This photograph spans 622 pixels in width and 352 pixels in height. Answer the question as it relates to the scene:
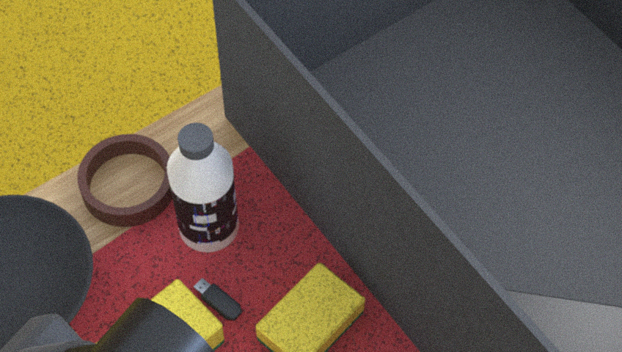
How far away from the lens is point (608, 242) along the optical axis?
104.1 cm

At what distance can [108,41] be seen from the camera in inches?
77.00

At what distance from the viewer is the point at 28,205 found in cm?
101.9

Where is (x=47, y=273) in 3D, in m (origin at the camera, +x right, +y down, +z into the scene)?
(-0.247, 0.092, 1.015)

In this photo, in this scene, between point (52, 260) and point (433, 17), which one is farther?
point (433, 17)

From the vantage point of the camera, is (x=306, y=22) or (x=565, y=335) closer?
(x=565, y=335)

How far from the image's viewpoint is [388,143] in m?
1.098

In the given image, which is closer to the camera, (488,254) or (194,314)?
(194,314)

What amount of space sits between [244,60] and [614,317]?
41.0cm

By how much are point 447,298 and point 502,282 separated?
6.88 inches

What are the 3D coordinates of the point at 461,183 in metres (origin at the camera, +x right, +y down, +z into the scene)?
(0.149, 0.008, 1.074)

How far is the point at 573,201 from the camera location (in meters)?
1.064

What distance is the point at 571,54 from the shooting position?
1159 mm

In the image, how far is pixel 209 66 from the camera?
6.325ft

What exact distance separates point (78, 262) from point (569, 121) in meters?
0.513

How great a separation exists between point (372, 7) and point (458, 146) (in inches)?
6.72

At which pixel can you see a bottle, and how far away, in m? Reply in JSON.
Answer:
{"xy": [203, 190], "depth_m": 0.939}

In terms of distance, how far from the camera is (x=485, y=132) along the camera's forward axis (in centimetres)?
110.6
